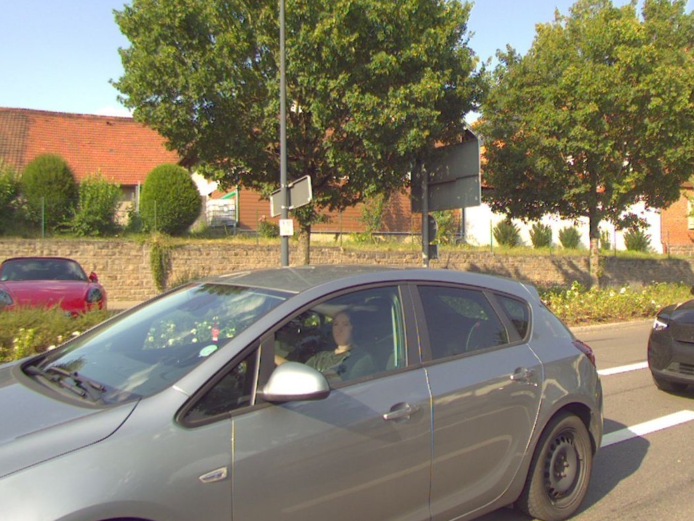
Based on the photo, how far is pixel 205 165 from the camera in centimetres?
1371

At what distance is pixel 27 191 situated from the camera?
850 inches

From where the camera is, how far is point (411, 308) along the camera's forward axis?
327cm

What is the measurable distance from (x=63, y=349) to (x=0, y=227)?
20.0m

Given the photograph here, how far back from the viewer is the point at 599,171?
703 inches

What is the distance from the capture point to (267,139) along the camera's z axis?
13968mm

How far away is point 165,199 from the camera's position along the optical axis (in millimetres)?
22531

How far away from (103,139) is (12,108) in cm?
608

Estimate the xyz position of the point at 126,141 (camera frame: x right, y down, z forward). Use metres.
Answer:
(-13.67, -7.12, 41.70)

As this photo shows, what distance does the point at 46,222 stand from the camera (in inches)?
857

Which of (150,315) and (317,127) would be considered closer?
(150,315)

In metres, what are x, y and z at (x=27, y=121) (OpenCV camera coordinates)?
(-19.25, -8.08, 40.83)

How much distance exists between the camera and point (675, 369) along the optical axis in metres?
7.01

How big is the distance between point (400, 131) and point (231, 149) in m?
3.44

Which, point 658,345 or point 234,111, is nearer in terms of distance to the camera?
point 658,345

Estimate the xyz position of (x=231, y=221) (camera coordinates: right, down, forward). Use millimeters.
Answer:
(-4510, -1447, 26095)

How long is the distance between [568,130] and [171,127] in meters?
9.61

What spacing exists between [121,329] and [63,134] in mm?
40971

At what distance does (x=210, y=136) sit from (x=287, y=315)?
11195mm

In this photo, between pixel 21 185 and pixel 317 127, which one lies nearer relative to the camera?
pixel 317 127

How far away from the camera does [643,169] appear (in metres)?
18.2

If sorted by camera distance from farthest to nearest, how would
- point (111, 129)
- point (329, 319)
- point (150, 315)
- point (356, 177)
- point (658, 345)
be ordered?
point (111, 129) → point (356, 177) → point (658, 345) → point (150, 315) → point (329, 319)

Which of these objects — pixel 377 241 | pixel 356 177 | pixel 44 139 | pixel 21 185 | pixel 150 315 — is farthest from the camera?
pixel 44 139
